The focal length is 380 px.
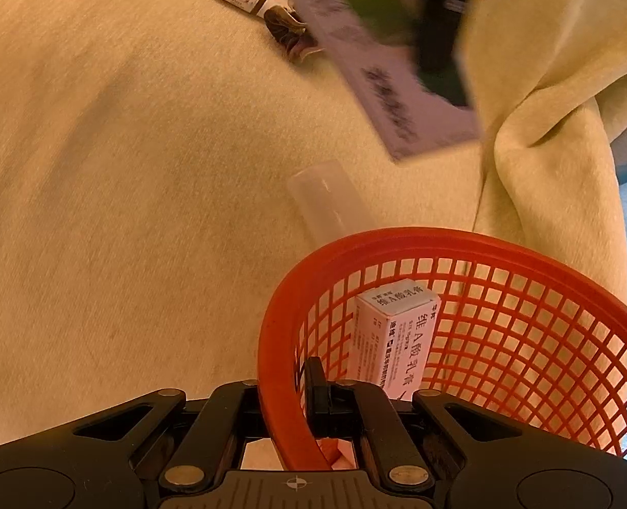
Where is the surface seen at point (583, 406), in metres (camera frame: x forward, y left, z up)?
(0.160, -0.151, -0.081)

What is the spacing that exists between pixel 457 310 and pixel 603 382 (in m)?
0.104

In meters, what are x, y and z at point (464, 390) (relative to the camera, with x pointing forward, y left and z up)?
(0.227, -0.101, -0.089)

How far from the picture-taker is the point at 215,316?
0.229 m

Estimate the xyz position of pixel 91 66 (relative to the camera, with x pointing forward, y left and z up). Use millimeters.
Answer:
(212, 155, 136)

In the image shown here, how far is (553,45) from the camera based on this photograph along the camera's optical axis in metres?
0.330

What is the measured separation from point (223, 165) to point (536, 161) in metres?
0.361

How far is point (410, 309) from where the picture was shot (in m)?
0.177

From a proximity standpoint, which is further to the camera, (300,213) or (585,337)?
(300,213)

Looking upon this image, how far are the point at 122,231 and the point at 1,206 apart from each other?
0.268 feet

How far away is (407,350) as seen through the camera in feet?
0.601

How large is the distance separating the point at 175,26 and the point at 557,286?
33.2cm

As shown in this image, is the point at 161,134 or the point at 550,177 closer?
the point at 161,134

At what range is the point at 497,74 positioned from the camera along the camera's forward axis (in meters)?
0.404

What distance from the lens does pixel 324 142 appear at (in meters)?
0.310

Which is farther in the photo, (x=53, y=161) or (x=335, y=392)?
(x=53, y=161)

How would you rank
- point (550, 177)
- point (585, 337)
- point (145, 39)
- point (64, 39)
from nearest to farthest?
point (585, 337), point (64, 39), point (145, 39), point (550, 177)

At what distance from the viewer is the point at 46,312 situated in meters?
0.175

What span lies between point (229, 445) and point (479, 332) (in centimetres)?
19.6

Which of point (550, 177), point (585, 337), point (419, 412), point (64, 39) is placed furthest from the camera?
point (550, 177)

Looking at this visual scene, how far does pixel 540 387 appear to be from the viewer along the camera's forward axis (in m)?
0.189

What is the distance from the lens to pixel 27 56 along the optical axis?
0.608 feet

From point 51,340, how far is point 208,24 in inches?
10.61
